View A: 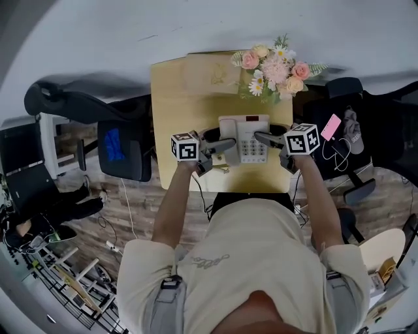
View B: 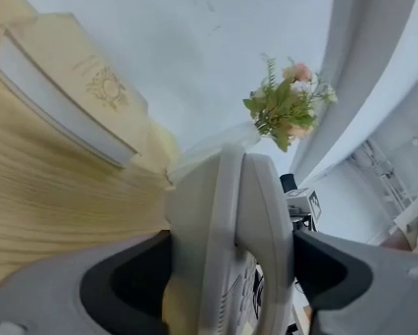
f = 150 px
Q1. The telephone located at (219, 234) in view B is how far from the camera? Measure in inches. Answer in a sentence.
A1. From where the picture was taken, the telephone located at (219, 234) in view B is about 2.7 inches away.

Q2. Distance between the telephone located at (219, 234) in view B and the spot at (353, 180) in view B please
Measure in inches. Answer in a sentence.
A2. The telephone located at (219, 234) in view B and the spot at (353, 180) in view B are 154.1 inches apart.

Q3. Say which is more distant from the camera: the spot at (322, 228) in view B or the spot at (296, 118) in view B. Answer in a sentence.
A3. Of the pair the spot at (322, 228) in view B and the spot at (296, 118) in view B, the one farther out is the spot at (322, 228) in view B.

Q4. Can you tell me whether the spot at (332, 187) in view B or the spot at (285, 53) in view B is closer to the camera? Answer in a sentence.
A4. Comparing the spot at (332, 187) in view B with the spot at (285, 53) in view B, the nearer to the camera is the spot at (285, 53) in view B.

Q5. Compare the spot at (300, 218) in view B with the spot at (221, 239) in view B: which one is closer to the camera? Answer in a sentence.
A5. Checking the spot at (300, 218) in view B against the spot at (221, 239) in view B, the one with less depth is the spot at (221, 239) in view B.

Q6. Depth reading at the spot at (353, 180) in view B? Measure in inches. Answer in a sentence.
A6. The distance between the lens and the spot at (353, 180) in view B is 92.7 inches.

